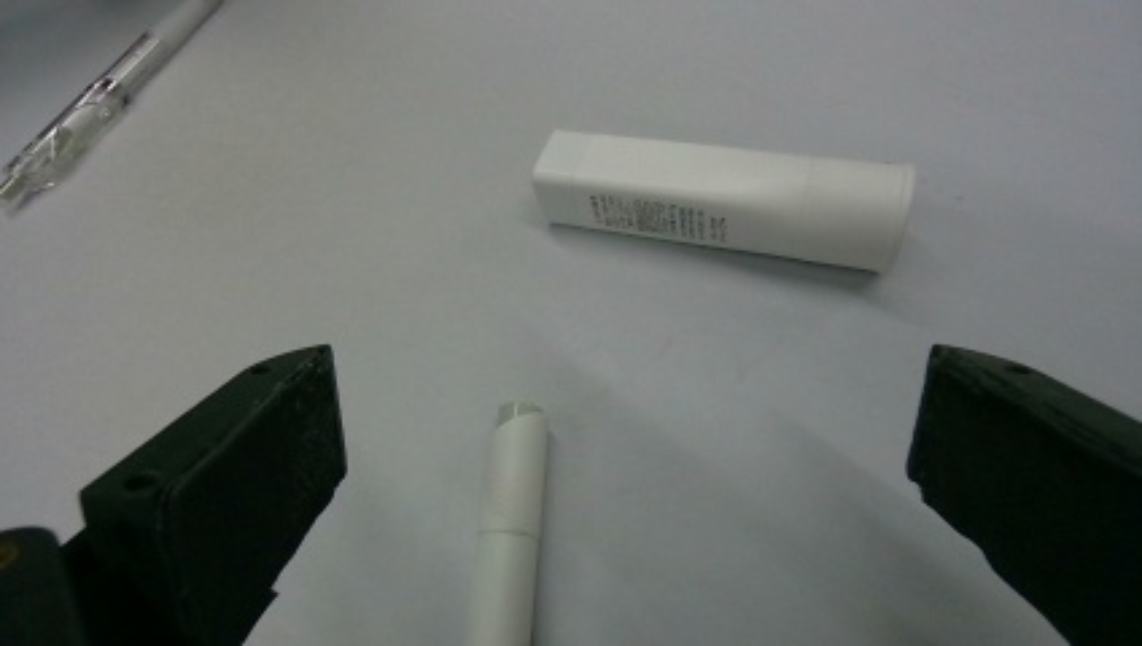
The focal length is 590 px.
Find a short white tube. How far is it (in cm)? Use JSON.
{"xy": [728, 203], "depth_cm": 13.5}
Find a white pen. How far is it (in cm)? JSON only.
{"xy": [515, 515], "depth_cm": 11.9}
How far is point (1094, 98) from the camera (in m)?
0.155
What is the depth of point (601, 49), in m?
0.205
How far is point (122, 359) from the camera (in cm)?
17.1
